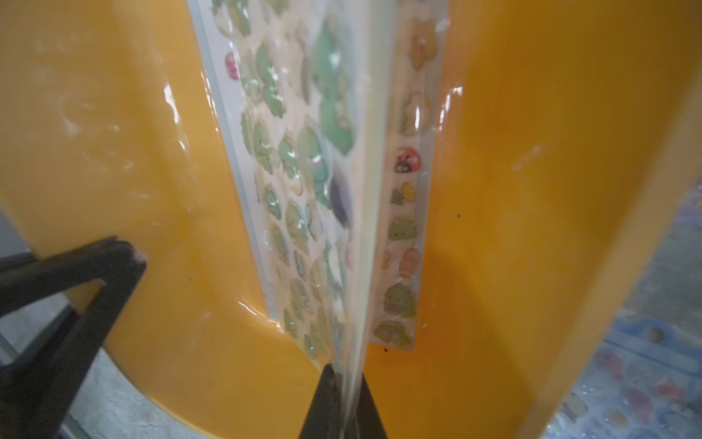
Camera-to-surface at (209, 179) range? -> Approx. 0.149 m
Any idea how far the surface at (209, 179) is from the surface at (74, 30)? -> Approx. 0.075 m
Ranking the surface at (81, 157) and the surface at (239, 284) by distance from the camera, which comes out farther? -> The surface at (239, 284)
